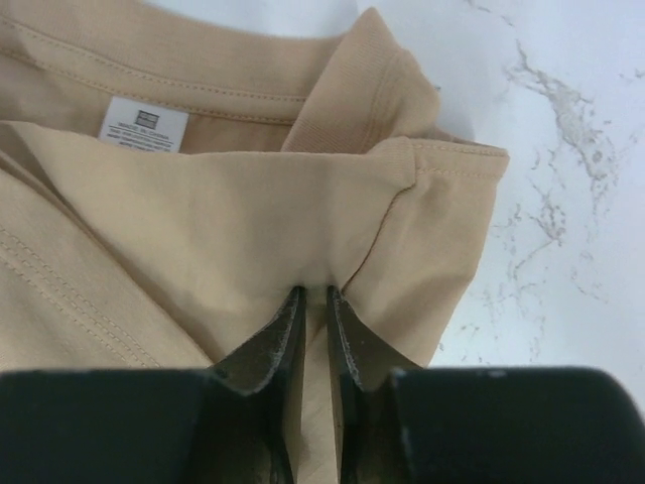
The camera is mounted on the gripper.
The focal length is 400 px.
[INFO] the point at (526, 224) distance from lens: 16.6 centimeters
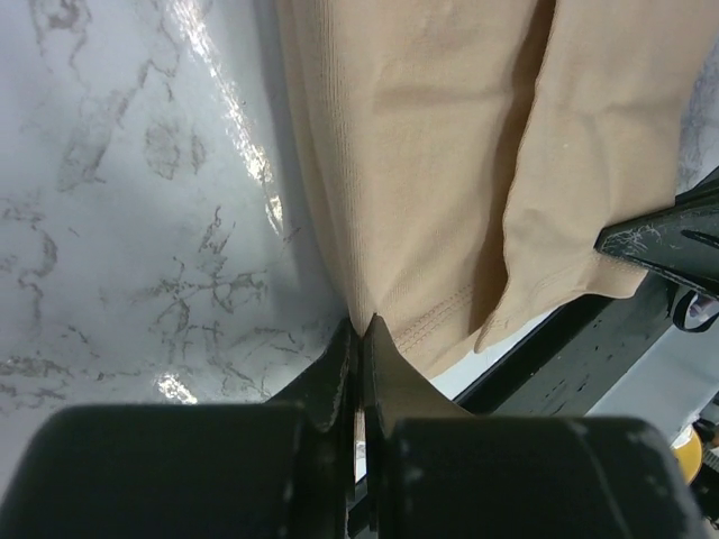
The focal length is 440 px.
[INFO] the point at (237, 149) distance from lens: 10.3 centimeters
